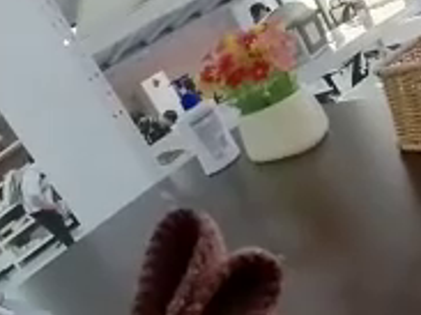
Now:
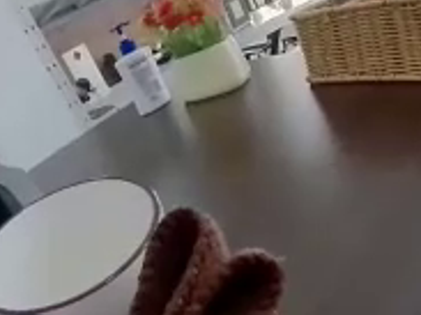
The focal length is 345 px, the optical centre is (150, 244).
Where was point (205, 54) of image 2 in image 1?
[275, 109]
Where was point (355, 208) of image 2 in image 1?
out of view
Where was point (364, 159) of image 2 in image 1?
out of view
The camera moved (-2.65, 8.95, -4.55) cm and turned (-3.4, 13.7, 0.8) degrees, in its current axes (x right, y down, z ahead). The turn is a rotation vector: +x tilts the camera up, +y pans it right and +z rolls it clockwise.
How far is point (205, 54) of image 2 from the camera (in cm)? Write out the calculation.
Same point in image 1: (275, 109)
Lens distortion: too large to triangulate
Estimated depth ≈ 51.7 cm
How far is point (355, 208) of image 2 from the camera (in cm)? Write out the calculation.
Same point in image 1: out of view, so can't triangulate
Estimated depth ≈ 21.2 cm
